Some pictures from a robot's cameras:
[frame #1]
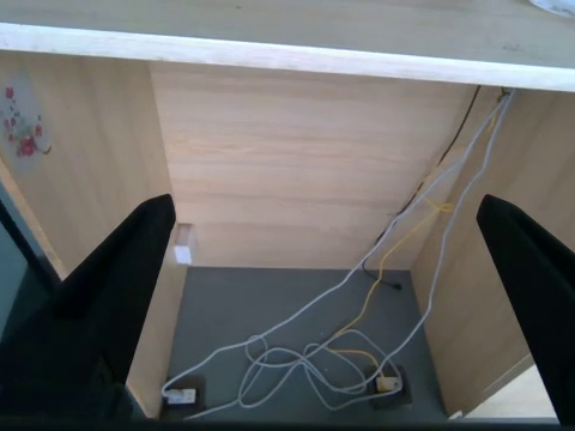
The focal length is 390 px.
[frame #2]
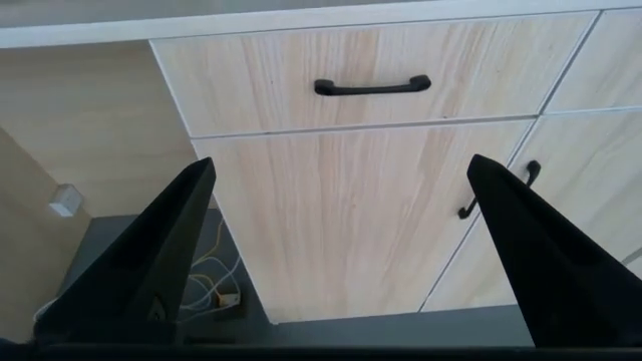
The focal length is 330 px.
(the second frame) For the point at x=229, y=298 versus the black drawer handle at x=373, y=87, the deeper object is the point at x=229, y=298.
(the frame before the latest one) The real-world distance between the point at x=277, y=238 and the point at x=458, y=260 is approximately 19in.
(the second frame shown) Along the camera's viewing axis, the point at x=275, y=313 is 38in out.
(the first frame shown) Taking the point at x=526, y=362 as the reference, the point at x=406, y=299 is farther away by 19in.
